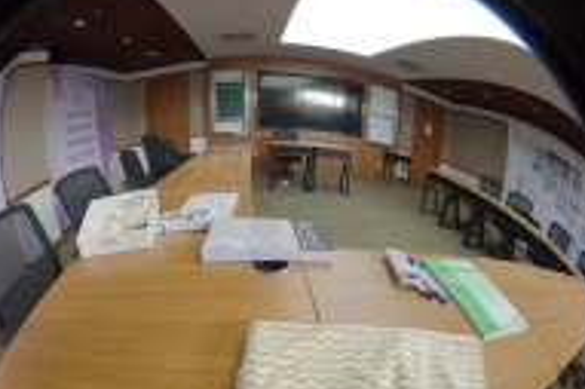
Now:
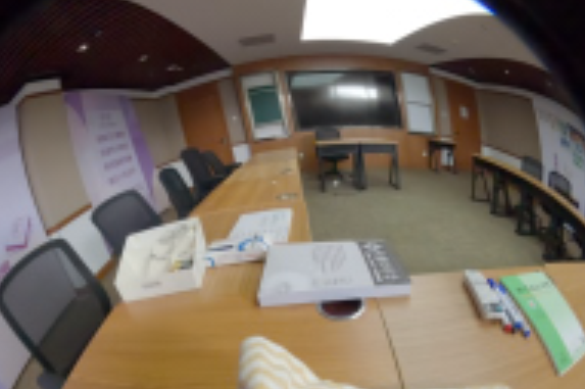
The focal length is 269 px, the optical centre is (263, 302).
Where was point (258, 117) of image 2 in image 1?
[221, 112]
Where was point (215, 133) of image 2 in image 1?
[177, 122]
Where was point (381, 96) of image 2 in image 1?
[347, 105]
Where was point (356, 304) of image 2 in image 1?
[284, 264]
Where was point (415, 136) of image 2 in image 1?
[372, 146]
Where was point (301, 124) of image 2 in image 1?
[262, 123]
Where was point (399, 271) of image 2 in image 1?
[324, 242]
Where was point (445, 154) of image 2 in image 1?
[400, 167]
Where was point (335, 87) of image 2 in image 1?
[302, 91]
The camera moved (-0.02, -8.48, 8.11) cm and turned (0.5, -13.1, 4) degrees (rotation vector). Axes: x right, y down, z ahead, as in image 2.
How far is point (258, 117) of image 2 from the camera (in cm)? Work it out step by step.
Match in image 1: (221, 112)
Lens distortion: too large to triangulate
Estimated depth ≈ 452.3 cm
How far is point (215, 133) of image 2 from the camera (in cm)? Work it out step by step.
Match in image 1: (177, 122)
Lens distortion: too large to triangulate
Estimated depth ≈ 482.2 cm
